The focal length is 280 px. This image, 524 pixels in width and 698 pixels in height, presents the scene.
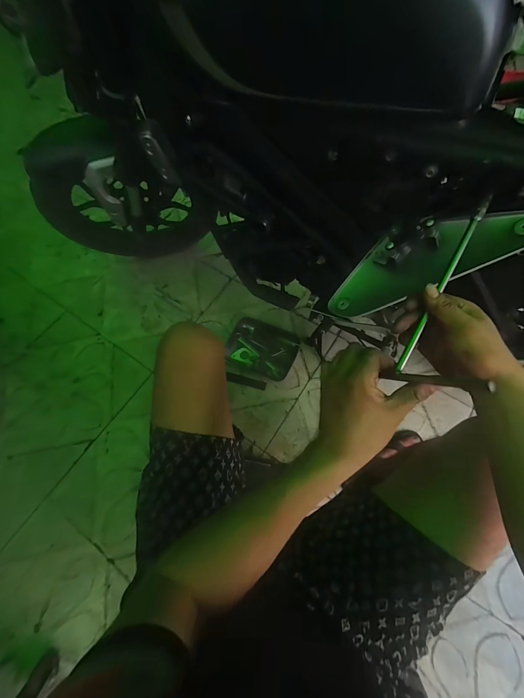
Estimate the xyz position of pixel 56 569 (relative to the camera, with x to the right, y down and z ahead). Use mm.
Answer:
(-631, 676, 869)

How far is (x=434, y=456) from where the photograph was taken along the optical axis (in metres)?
0.47

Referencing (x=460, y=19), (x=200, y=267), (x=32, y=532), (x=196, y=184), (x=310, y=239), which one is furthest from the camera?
(x=200, y=267)

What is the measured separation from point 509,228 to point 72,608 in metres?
1.31

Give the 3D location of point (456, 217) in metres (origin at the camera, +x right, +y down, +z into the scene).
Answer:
(0.300, -0.203, 0.437)

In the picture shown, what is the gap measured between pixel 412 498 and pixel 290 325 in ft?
2.45

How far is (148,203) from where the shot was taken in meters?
1.03

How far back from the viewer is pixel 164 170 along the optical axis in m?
0.63

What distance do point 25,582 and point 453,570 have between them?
1.17m

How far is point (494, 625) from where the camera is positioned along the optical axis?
0.74m

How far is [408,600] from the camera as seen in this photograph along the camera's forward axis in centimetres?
37.9

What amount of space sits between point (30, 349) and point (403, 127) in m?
1.42

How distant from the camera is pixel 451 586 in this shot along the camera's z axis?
0.37m

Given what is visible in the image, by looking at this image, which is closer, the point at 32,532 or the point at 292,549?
the point at 292,549

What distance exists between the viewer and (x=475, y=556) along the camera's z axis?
0.39 meters

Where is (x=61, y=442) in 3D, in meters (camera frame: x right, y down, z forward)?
(-0.669, 0.311, 0.943)

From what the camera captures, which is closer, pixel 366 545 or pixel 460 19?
pixel 460 19

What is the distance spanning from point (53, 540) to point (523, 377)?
4.093 feet

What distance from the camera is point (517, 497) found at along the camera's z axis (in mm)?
316

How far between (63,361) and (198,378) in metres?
0.92

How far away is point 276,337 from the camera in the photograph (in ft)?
3.56

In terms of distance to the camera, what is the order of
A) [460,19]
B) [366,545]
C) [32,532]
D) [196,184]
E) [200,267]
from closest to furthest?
[460,19]
[366,545]
[196,184]
[32,532]
[200,267]

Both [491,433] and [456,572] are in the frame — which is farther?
[456,572]
